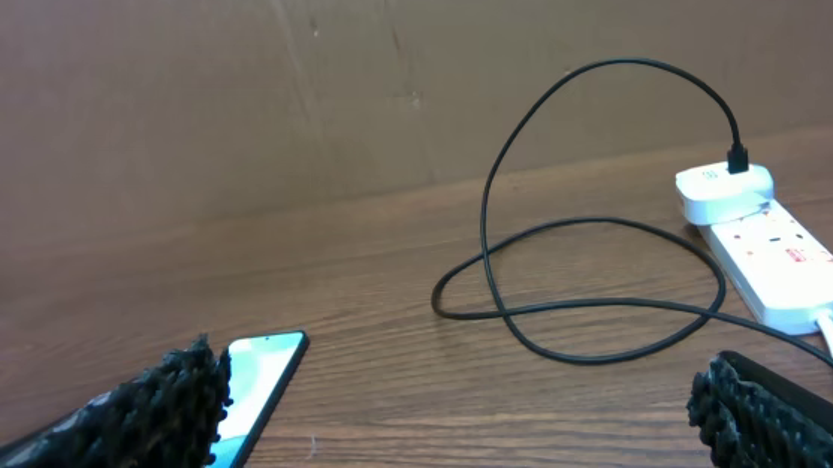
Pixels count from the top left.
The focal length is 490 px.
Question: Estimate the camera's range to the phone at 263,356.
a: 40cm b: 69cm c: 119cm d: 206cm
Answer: a: 40cm

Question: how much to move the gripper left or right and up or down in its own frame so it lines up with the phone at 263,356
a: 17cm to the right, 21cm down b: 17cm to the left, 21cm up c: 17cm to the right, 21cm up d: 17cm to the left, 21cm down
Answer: d: 17cm to the left, 21cm down

